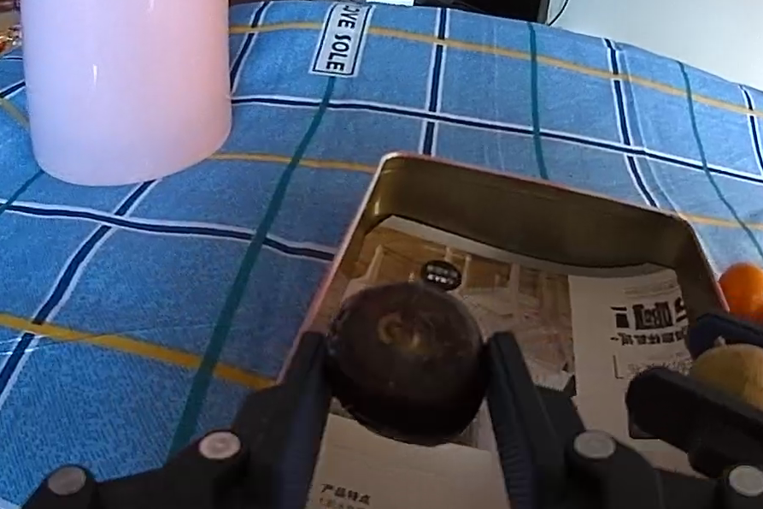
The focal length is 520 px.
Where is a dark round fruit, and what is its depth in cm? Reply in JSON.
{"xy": [406, 358], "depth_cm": 10.4}
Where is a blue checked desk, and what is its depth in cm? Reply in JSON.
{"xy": [81, 263], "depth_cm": 20.3}
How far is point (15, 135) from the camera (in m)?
0.271
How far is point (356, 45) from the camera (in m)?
0.398
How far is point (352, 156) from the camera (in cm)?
32.2
